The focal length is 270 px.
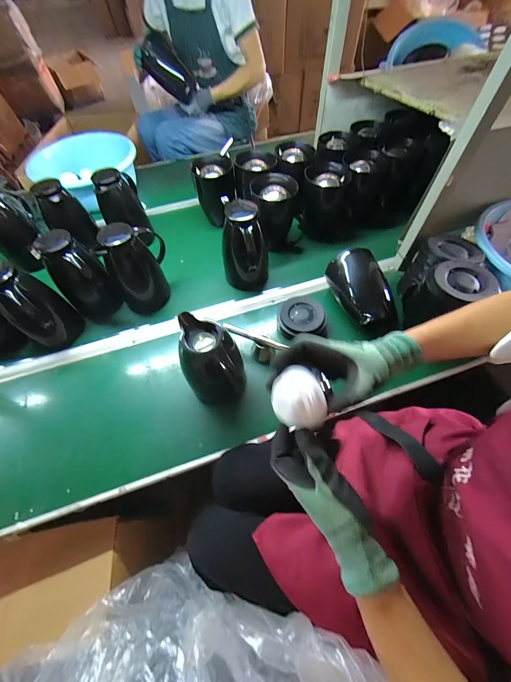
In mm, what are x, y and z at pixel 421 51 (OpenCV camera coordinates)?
(708, -1235, 1150)

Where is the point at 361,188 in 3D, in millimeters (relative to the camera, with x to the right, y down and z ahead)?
(315, -451, 799)

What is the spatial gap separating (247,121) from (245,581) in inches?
65.96

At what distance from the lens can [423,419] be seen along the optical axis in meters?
0.48

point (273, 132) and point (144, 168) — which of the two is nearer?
point (144, 168)

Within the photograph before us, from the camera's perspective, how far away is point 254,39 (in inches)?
40.86

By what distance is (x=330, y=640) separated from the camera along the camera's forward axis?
0.37m

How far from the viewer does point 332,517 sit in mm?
275

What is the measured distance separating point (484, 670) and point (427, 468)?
0.21 meters

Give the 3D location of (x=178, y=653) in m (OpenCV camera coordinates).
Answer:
(-0.105, 0.426, 0.368)

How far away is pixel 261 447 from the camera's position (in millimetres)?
551

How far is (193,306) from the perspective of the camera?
29.80 inches

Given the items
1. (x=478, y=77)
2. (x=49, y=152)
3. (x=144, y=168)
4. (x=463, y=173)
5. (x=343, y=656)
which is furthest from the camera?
(x=144, y=168)

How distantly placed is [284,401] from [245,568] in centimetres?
32.9

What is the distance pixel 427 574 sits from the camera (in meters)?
0.35

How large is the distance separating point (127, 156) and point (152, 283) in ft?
2.29

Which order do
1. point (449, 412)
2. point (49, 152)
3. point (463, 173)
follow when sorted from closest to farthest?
point (449, 412)
point (463, 173)
point (49, 152)

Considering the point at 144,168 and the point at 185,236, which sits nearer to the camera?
the point at 185,236

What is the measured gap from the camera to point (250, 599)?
1.418 ft

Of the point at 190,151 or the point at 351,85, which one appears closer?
the point at 351,85

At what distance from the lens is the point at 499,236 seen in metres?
0.76

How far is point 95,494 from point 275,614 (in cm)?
38.1

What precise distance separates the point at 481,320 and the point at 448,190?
0.44 metres
